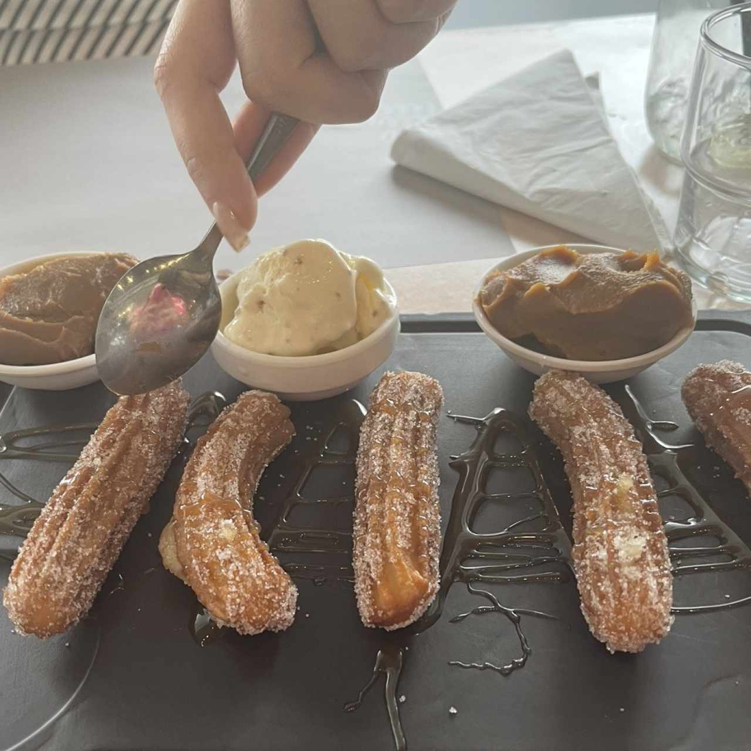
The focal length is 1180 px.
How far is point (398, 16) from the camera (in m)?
0.325
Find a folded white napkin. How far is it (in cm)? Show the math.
Pixel: (540, 155)
Opposite edges: (439, 115), (666, 230)
Size in pixels = sqrt((666 - 439)^2 + (230 - 115)^2) = 254 px
True size ≈ 11.4 cm
Distance from the camera = focal length * true size / size in pixels = 1180 * 11.4 / 254 = 53.0 cm
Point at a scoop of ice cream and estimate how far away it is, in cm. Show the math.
Pixel: (308, 301)
Opposite edges: (234, 313), (386, 287)
Size in pixels = sqrt((386 - 234)^2 + (313 - 287)^2) = 154 px
True size ≈ 5.1 cm
Distance from the camera = focal length * true size / size in pixels = 1180 * 5.1 / 154 = 39.1 cm
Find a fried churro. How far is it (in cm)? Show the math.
Pixel: (608, 512)
Opposite edges: (570, 372), (644, 645)
Size in pixels = sqrt((644 - 570)^2 + (645 - 372)^2) = 283 px
True size ≈ 8.3 cm
Distance from the camera = focal length * true size / size in pixels = 1180 * 8.3 / 283 = 34.6 cm
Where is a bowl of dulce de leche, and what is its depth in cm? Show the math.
Pixel: (585, 310)
Opposite edges: (472, 305), (694, 314)
Size in pixels = sqrt((694 - 472)^2 + (314 - 305)^2) = 222 px
True size ≈ 7.4 cm
Distance from the camera = focal length * true size / size in pixels = 1180 * 7.4 / 222 = 39.3 cm
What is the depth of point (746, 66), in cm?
42.0
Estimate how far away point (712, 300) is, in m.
0.457
